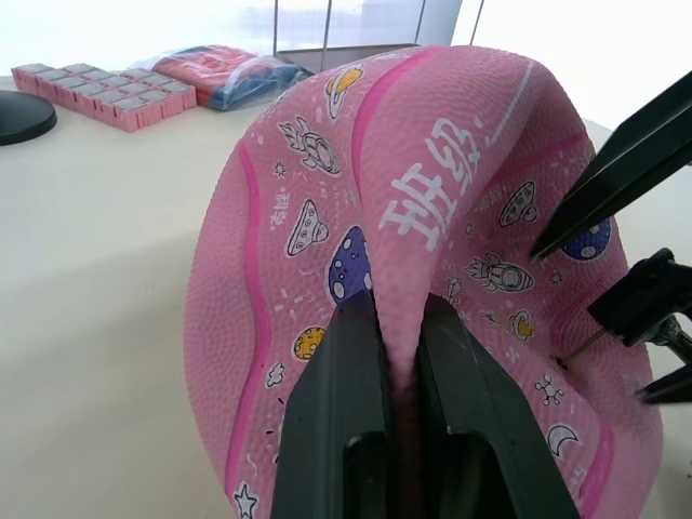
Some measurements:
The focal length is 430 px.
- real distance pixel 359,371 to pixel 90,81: 0.470 m
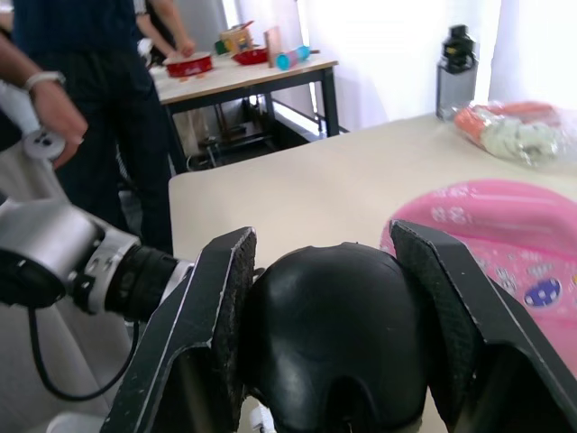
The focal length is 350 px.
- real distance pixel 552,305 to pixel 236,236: 0.232 m
